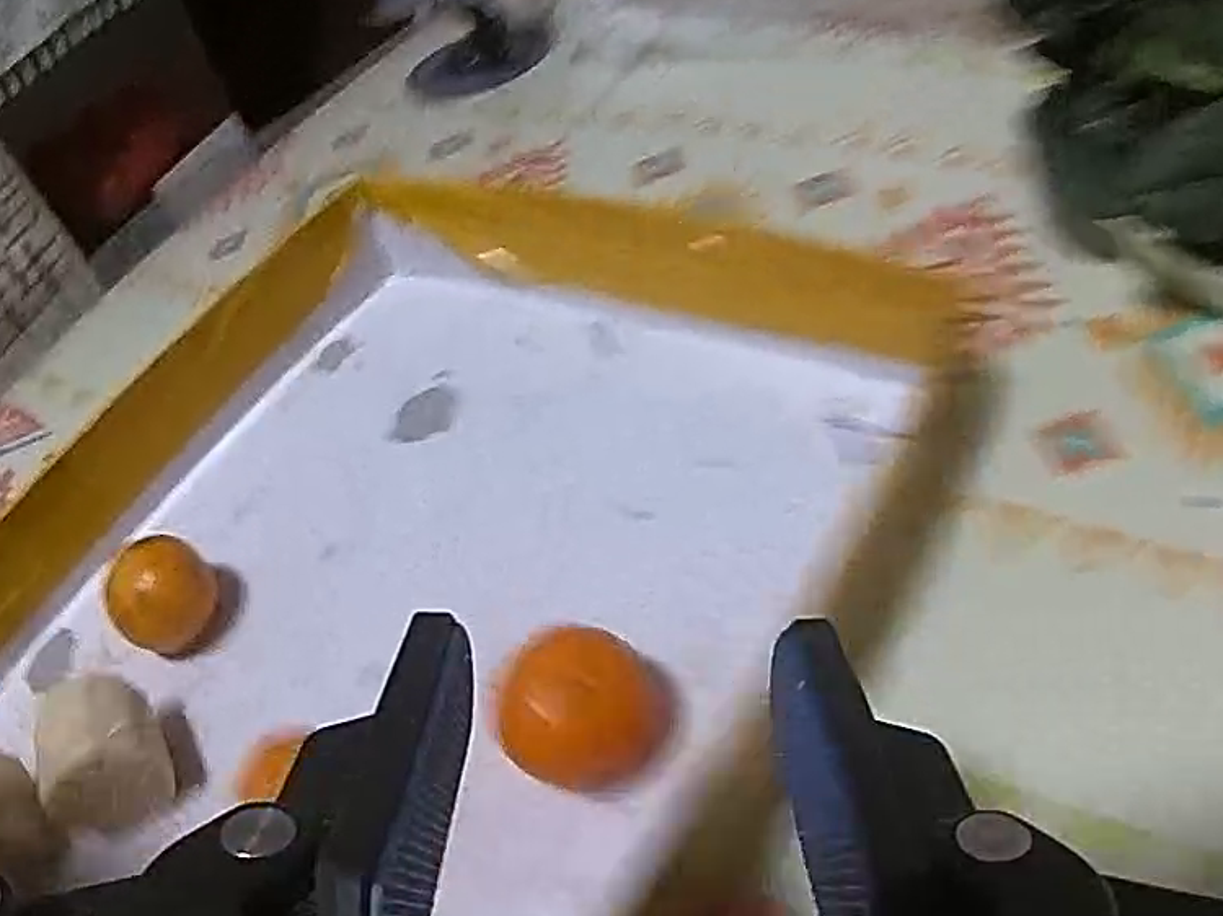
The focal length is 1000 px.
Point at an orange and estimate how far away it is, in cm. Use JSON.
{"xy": [579, 711], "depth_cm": 19.7}
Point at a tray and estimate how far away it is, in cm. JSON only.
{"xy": [498, 409], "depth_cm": 30.4}
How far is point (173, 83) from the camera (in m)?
1.538
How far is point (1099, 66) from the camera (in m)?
0.288
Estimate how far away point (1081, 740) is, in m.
0.186
